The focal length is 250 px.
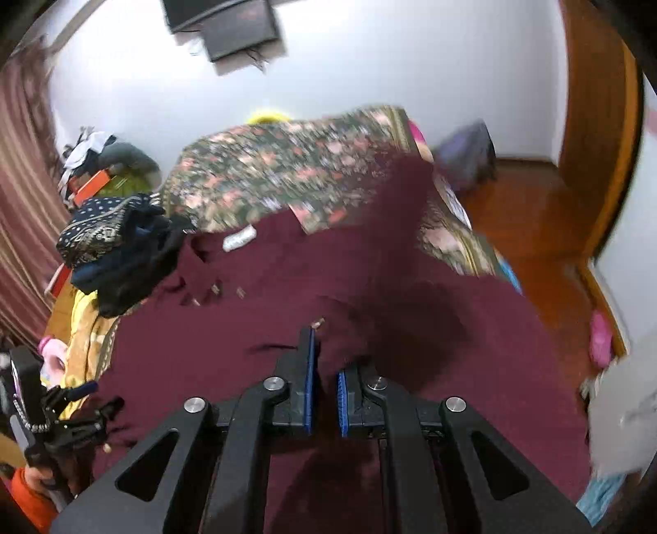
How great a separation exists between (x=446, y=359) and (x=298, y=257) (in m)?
0.17

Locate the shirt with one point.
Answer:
(329,284)

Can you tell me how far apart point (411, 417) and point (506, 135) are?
6.018 ft

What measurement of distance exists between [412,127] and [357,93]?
28.78 inches

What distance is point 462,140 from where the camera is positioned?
39.94 inches

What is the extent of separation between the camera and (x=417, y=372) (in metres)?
0.15

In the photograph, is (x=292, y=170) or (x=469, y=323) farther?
(x=292, y=170)

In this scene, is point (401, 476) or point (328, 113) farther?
point (328, 113)

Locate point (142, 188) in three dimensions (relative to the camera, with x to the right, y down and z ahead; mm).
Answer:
(-1215, -572, 1353)

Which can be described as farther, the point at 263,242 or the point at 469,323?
the point at 263,242

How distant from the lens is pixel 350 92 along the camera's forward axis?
1.09 meters

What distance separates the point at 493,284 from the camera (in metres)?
0.21

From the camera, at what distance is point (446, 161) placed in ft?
3.58

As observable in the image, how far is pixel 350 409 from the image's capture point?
0.07m

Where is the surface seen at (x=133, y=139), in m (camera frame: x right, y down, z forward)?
(-1.239, -0.874, 1.163)

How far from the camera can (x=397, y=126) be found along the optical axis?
0.58 metres

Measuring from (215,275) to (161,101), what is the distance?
58.31 inches

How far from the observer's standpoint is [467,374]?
0.473 ft
